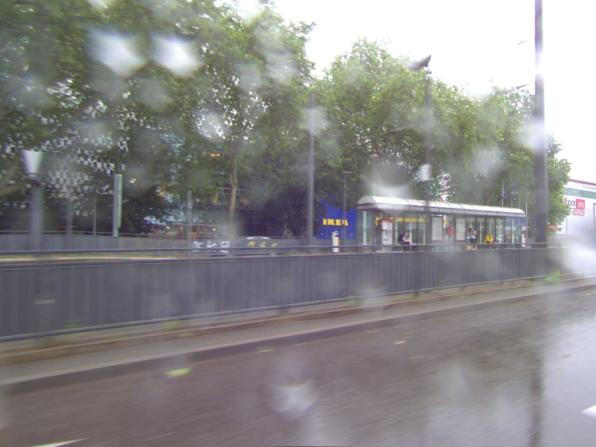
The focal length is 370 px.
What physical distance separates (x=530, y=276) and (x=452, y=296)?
367 centimetres

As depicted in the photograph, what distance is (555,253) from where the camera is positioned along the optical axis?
383 inches

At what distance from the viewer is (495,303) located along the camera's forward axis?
23.3 feet

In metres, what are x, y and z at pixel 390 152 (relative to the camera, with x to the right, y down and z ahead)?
(9.52, -7.00, 37.25)

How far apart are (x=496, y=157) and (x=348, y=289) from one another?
1855 inches

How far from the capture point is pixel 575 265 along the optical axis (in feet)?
34.0

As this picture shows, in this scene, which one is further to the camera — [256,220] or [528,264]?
[256,220]

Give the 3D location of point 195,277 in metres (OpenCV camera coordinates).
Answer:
(-1.33, 0.68, 4.80)

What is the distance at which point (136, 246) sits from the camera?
16102 mm

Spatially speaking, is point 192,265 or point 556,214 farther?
point 556,214

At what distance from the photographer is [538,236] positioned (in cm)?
997

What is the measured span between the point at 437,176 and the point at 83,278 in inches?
1740

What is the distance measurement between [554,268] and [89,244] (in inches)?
639

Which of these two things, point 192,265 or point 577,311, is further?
point 192,265

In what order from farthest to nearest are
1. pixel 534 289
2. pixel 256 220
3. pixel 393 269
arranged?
pixel 256 220 → pixel 534 289 → pixel 393 269

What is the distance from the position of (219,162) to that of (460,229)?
19533 mm

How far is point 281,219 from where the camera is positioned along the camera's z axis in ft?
164

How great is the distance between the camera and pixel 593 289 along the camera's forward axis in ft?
28.1

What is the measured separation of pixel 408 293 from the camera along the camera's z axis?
6700 mm

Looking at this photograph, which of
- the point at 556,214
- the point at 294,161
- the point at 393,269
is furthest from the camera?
the point at 556,214

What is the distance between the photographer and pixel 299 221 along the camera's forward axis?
1969 inches

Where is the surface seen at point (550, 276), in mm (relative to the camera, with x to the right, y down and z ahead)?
(6405, 1293, 9075)

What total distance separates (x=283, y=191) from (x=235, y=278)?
36.9 metres
